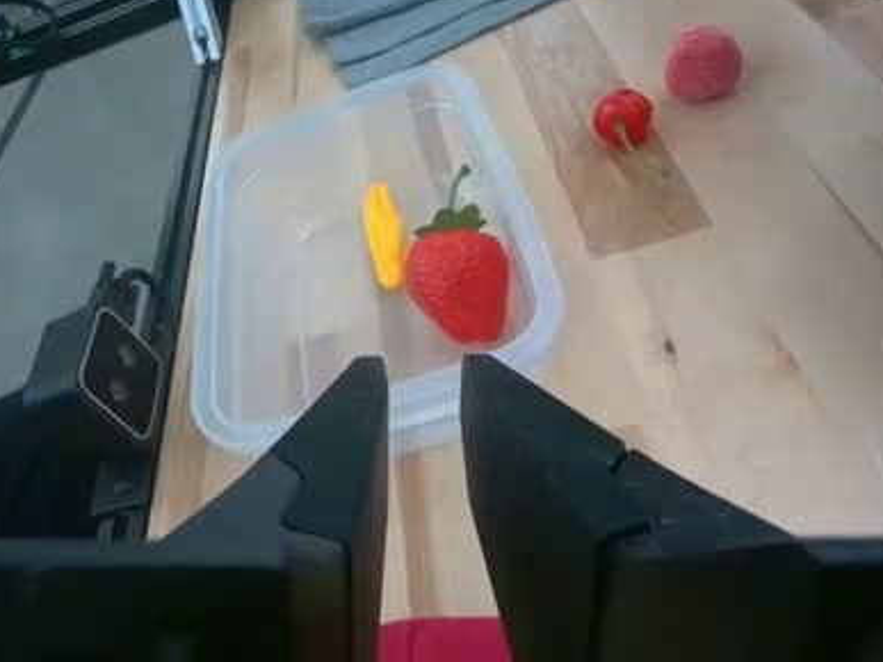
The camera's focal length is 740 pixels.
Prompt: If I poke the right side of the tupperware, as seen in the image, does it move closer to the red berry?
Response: no

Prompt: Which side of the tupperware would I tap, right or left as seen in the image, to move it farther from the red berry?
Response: right

